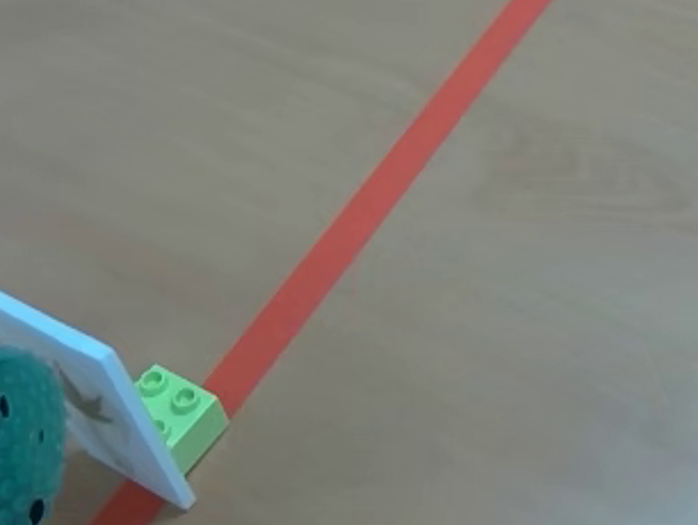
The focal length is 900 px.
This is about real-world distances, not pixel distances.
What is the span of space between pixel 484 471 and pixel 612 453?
0.165 ft

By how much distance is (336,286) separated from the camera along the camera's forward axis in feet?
1.320

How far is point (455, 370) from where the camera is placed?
14.37 inches

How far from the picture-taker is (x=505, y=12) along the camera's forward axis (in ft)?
1.659

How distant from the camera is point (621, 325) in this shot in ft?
1.201

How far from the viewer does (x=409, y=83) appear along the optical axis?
1.570 feet

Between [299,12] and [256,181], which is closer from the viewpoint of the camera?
[256,181]

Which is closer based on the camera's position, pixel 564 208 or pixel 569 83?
pixel 564 208

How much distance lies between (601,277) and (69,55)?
1.039 feet

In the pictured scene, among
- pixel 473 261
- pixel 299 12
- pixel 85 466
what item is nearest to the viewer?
pixel 85 466

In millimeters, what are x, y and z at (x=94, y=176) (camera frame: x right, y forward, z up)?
(-120, 467, 40)

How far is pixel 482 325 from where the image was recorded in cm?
37.7

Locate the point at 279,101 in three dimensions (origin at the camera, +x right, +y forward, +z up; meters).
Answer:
(-0.033, 0.482, 0.081)

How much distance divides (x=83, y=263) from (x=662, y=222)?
26.4cm

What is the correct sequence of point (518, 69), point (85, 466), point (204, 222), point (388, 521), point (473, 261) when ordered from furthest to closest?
point (518, 69)
point (204, 222)
point (473, 261)
point (85, 466)
point (388, 521)

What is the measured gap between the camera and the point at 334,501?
33.8 centimetres

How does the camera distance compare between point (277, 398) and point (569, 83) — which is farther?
point (569, 83)

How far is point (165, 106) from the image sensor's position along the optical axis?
0.492 m

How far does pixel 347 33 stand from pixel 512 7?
0.092 metres

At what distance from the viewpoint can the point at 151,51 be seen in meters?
0.522

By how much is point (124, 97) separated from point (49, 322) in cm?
23.7

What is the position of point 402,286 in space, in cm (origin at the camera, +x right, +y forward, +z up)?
(2.4, 39.6, -1.1)
